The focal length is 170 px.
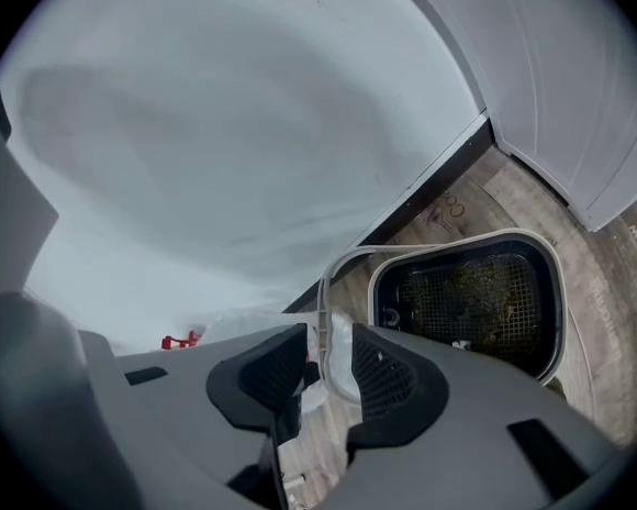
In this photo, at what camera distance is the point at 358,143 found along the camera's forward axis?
22.6cm

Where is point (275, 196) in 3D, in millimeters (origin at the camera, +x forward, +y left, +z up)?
(280, 78, 104)

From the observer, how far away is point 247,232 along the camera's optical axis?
0.337 metres

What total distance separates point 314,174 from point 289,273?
1.076 ft

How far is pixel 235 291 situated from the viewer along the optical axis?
1.756 feet

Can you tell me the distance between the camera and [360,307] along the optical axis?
534 millimetres

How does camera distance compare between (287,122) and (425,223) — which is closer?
(287,122)

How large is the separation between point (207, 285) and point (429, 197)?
674 mm

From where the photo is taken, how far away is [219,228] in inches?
12.10

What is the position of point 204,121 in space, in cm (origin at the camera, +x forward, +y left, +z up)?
(15.2, 15.0, 17.1)

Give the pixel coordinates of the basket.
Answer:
[469, 296]

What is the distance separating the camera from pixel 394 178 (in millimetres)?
296

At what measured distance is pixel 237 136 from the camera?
0.602 feet

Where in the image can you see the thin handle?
(323,296)

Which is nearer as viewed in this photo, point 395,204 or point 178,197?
point 178,197

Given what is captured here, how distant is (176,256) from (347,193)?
1.403 ft

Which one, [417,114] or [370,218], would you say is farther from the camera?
[370,218]

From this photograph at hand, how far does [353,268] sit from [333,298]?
6.09 inches

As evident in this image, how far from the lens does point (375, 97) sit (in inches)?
6.53
